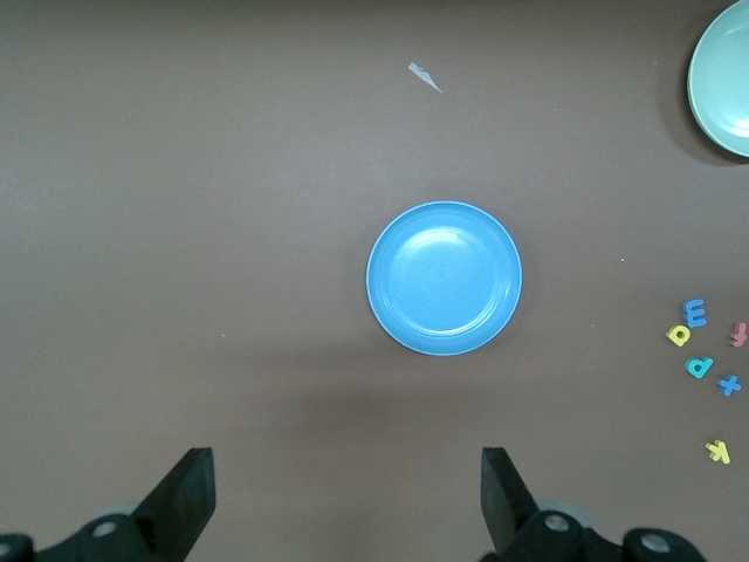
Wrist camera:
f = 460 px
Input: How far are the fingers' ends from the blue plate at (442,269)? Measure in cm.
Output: 44.4 cm
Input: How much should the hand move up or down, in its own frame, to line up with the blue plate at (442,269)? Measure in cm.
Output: up 4.6 cm
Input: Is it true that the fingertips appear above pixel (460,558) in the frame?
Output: yes
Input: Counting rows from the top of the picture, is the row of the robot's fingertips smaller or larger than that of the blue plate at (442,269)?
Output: larger
